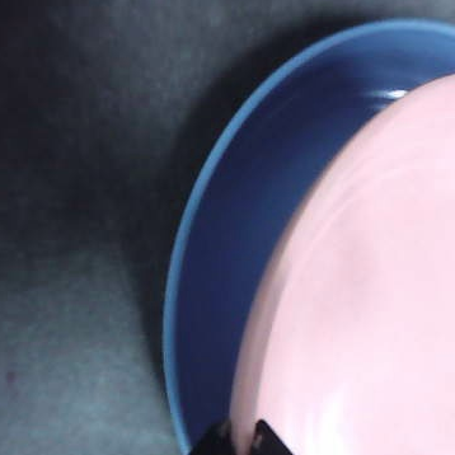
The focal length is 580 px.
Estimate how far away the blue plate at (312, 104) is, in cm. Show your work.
Real size ≈ 15.6 cm
Opposite edges: (163, 336), (452, 25)
Size in the image = √((452 - 163)² + (336 - 25)²) = 425 px
Depth = focal length · real size / size in the image = 580 · 15.6 / 425 = 21.3 cm
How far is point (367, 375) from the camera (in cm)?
17.2
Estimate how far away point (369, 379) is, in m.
0.172
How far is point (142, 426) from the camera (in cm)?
18.6
